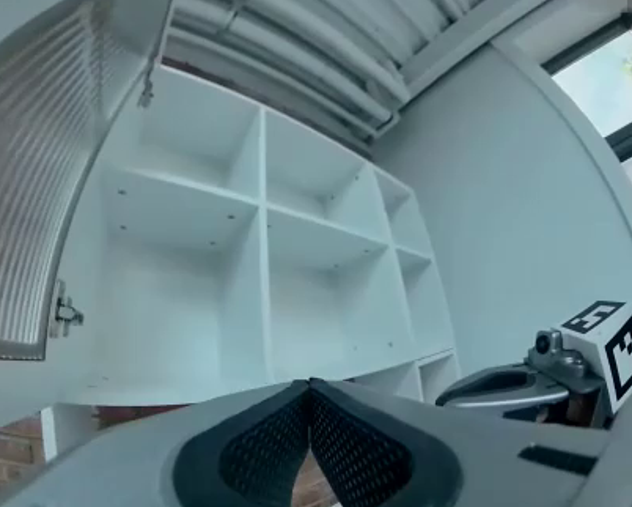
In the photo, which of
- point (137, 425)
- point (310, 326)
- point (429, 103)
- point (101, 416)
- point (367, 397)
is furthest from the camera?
point (429, 103)

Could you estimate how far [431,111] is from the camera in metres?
1.252

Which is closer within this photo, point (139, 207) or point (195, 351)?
point (139, 207)

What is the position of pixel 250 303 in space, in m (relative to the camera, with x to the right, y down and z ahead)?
(-0.110, 0.084, 0.388)

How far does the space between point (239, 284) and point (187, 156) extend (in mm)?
453

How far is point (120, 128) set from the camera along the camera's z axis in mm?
309

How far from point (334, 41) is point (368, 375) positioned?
4.245 feet

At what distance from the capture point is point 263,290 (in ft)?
1.202

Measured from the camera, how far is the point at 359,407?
8.4 centimetres

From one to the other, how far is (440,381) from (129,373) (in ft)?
2.947

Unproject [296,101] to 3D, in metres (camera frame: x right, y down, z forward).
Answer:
(-0.101, -0.864, 1.224)

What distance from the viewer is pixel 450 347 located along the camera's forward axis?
2.314 feet

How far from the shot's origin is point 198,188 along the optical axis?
35.5cm

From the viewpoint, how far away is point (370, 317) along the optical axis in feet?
2.206

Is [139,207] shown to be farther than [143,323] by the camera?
No

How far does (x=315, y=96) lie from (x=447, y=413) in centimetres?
135.8

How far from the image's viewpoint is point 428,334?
0.783 m

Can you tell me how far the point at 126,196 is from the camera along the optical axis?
0.324m

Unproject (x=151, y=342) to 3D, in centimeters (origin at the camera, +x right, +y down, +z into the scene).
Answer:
(-33.9, 18.4, 40.9)

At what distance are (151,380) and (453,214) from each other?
1.343 m

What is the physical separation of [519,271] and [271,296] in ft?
3.339

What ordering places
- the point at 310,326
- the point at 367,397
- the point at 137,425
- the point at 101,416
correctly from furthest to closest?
the point at 310,326
the point at 101,416
the point at 367,397
the point at 137,425
